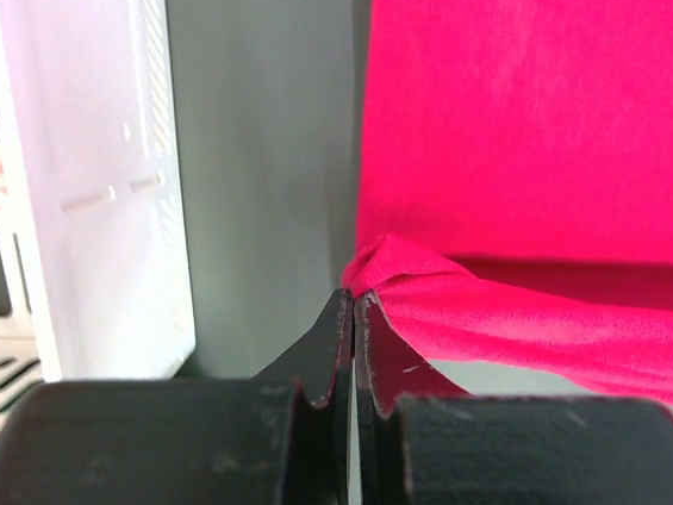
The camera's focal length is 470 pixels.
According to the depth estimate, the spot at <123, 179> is 15.7 cm from the camera.
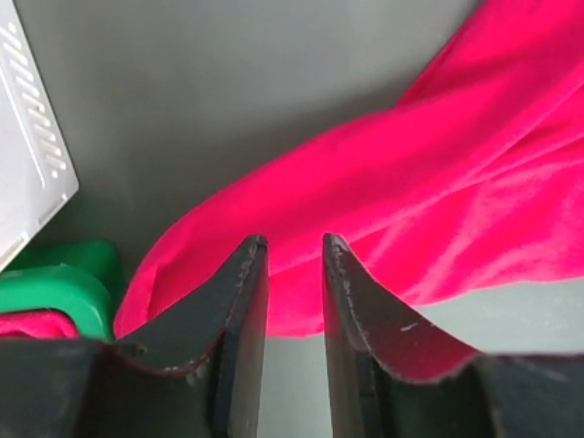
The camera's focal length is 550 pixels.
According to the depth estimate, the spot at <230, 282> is 10.7 cm from the camera.
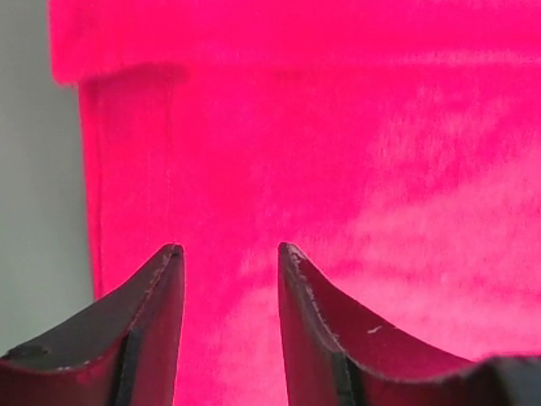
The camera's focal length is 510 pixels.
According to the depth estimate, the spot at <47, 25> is 14.8 cm from the camera.
